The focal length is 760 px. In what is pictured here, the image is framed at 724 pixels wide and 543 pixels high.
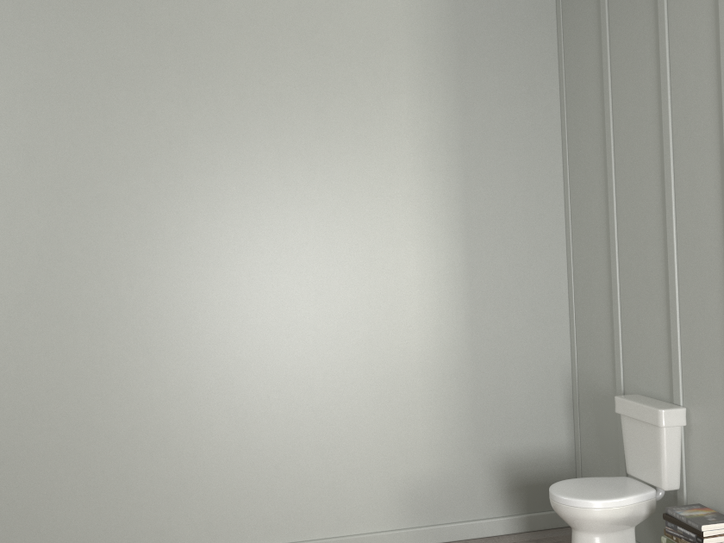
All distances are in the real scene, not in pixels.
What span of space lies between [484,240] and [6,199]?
2300 mm

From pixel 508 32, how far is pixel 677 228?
1366 millimetres

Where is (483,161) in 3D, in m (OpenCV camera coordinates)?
(0.61, -0.56, 3.91)

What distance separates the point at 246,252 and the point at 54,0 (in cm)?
143

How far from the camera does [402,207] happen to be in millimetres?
3796

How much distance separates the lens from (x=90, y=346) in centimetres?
340

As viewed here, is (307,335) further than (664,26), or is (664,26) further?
(307,335)

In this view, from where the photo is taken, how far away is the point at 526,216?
156 inches

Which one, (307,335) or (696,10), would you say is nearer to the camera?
(696,10)

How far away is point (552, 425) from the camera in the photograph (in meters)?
4.03

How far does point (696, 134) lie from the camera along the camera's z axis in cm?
309

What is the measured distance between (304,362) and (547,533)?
154 centimetres

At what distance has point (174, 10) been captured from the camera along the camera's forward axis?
348 cm

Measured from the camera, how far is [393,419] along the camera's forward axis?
3.80 meters

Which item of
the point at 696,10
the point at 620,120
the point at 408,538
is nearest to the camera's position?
the point at 696,10

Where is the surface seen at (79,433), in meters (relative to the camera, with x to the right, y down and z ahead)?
(-1.29, 0.74, 3.40)

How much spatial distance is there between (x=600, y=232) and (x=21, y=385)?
279 centimetres

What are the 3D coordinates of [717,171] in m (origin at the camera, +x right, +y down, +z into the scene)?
(1.34, -0.38, 2.99)

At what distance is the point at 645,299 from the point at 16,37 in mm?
3020

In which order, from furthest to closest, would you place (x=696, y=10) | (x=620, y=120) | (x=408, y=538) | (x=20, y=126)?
(x=408, y=538), (x=620, y=120), (x=20, y=126), (x=696, y=10)

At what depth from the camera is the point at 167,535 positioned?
138 inches

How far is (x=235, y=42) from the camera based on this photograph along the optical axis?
3.56 meters
